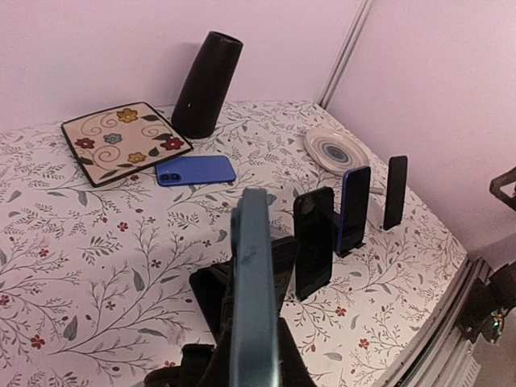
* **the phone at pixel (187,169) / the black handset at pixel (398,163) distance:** 402 mm
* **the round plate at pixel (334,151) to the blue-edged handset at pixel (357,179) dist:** 289 mm
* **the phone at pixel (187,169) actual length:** 146 mm
